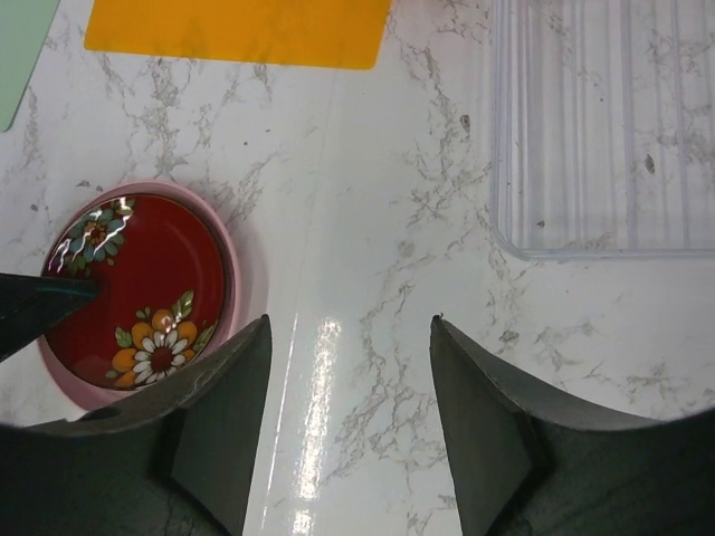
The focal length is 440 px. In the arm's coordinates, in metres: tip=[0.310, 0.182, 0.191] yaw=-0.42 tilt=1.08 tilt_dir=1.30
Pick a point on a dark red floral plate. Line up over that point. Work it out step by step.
Dark red floral plate: at (152, 256)
Going straight down, the gripper lands at: (416, 342)
Offset right in the picture ≈ -0.216 m
Offset up in the picture ≈ 0.074 m
Picture right, in the arm's axes = (cos(yaw), sin(yaw)) = (cos(-0.42), sin(-0.42)) = (0.913, -0.408)
Picture up, in the arm's axes = (-sin(yaw), cos(yaw)) = (0.408, 0.913)
Move = offset right × picture right + offset up × picture up = -0.216 × (0.913, -0.408) + 0.074 × (0.408, 0.913) = (-0.167, 0.156) m
New position = tip + move = (0.310, 0.182) + (-0.167, 0.156) = (0.143, 0.338) m
Length of the move = √((-0.167)² + 0.156²) = 0.229 m
Lined up before moving (within 0.02 m)? 0.229 ≥ 0.02, so no
